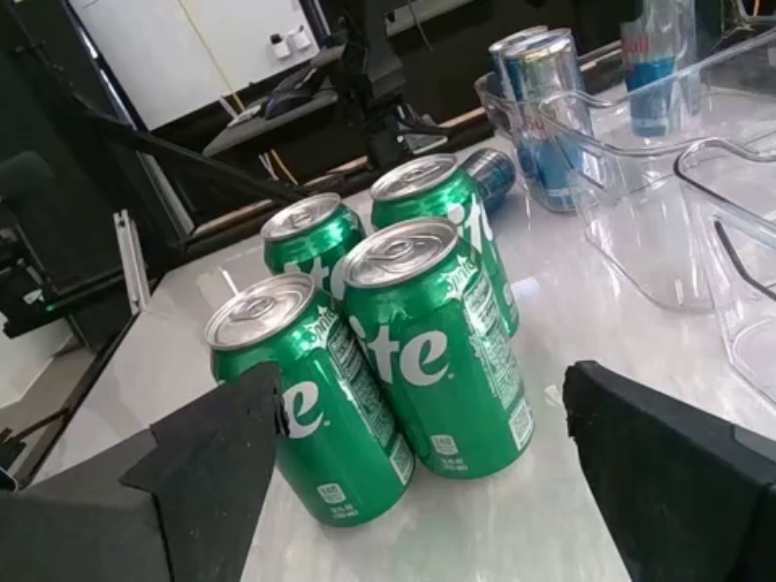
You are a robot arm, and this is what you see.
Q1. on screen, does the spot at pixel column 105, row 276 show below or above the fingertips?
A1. above

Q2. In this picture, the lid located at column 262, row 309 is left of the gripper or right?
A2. left

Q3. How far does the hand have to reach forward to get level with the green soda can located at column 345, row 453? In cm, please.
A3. 9.9 cm

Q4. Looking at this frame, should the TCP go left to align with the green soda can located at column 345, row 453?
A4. yes

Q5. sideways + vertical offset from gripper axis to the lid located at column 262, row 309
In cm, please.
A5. 5.9 cm to the left and 3.1 cm down

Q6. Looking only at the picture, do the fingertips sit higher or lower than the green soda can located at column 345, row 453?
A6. higher

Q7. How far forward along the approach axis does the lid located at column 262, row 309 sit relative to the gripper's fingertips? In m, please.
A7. 0.115 m

